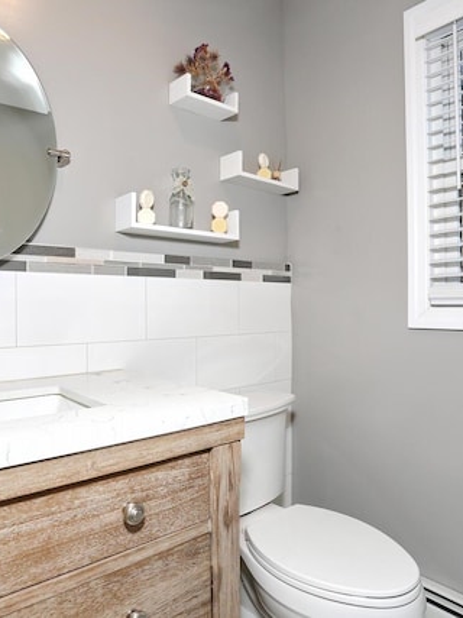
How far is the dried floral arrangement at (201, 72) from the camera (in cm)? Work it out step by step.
Endpoints: (187, 55), (228, 94)
Actual size: about 19.7 cm
Size in the image = sqrt((228 - 187)^2 + (94 - 55)^2) = 57 px
Focal length: about 460 px
Distance = focal length * actual size / size in the image = 460 * 19.7 / 57 = 159.0 cm
